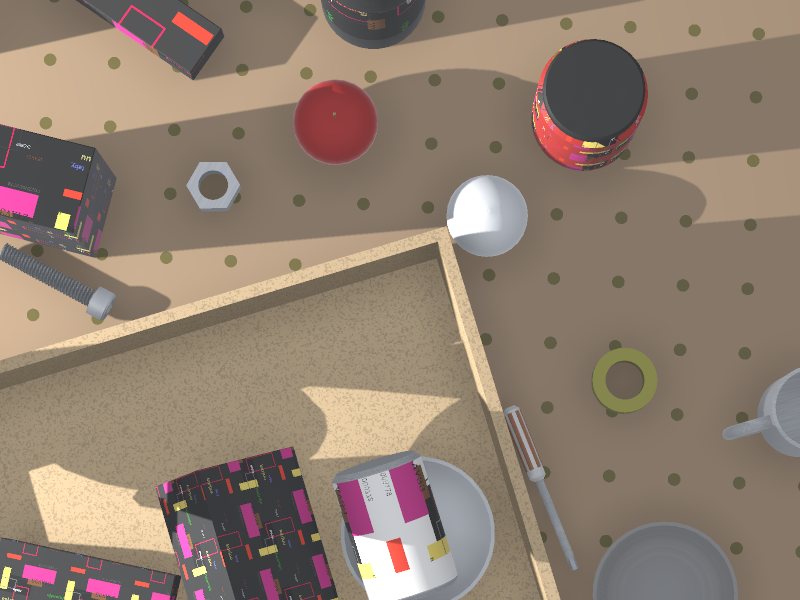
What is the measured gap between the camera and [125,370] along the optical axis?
2.479 m

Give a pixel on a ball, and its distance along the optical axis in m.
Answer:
(487, 215), 2.427 m

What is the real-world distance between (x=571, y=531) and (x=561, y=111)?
1.176 ft

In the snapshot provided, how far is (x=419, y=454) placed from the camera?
239.5 cm

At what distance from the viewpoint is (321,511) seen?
8.095ft

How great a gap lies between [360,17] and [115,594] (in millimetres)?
500

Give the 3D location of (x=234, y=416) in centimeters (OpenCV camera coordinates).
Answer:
(-13.6, 9.6, 247.5)

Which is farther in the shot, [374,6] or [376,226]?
[376,226]

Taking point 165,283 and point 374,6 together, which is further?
point 165,283

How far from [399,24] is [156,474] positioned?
0.419m

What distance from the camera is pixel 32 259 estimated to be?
2.475 meters

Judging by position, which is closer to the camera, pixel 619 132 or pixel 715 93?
pixel 619 132

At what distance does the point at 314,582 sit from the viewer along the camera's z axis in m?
2.403

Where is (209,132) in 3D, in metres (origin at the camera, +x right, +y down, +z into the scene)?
(-0.159, -0.140, 2.502)

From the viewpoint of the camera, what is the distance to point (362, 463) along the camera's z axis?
7.963 ft

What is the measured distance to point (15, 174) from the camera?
2328mm

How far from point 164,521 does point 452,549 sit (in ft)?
0.779

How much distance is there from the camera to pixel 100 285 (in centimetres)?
249.0
